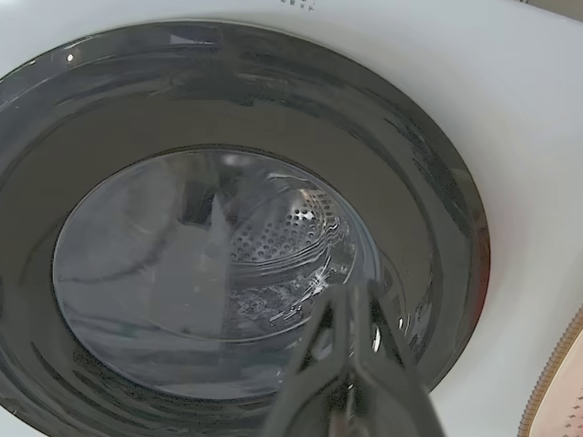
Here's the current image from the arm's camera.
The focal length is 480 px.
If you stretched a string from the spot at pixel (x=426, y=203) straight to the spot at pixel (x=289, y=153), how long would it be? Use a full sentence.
Taking depth into account, the spot at pixel (x=426, y=203) and the spot at pixel (x=289, y=153) are 12.1 cm apart.
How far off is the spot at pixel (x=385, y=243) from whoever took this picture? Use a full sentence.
The estimated depth of the spot at pixel (x=385, y=243) from the camera is 42.3 cm.
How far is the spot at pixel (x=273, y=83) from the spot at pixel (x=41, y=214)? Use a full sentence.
The Euclidean distance from the spot at pixel (x=273, y=83) to the spot at pixel (x=41, y=214) measures 21.6 cm.
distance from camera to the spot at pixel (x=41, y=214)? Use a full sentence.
The spot at pixel (x=41, y=214) has a depth from the camera of 39.8 cm.
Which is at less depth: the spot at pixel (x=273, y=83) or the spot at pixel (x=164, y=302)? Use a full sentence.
Out of the spot at pixel (x=273, y=83) and the spot at pixel (x=164, y=302), closest to the camera is the spot at pixel (x=273, y=83).
